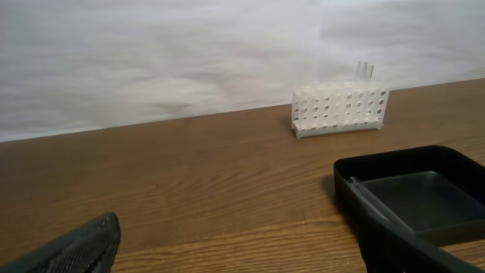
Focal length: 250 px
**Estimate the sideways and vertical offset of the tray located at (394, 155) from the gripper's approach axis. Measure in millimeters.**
The gripper should go 214 mm to the right and 109 mm down.

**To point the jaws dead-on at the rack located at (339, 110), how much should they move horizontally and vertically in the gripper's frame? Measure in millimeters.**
In the tool frame, pointing the fingers straight at the rack located at (339, 110) calls for a shift of 173 mm to the right and 92 mm down.

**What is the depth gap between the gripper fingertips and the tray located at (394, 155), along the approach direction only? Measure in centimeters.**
I'd say 25.1 cm.

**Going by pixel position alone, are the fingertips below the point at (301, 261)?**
No.

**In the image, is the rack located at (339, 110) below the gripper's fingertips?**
No.

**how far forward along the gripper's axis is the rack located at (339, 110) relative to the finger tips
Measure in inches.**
Roughly 15.3 in ahead of the tips.

